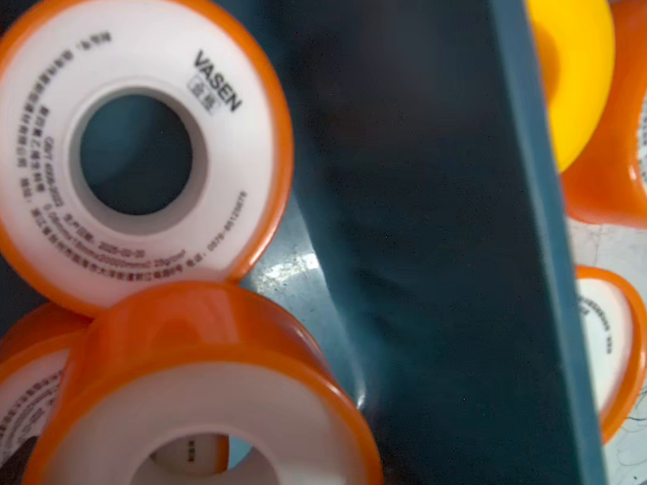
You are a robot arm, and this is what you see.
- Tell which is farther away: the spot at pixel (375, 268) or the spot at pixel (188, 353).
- The spot at pixel (375, 268).
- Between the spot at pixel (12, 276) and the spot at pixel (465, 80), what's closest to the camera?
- The spot at pixel (465, 80).
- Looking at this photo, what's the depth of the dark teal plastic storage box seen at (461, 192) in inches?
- Approximately 3.4 inches.
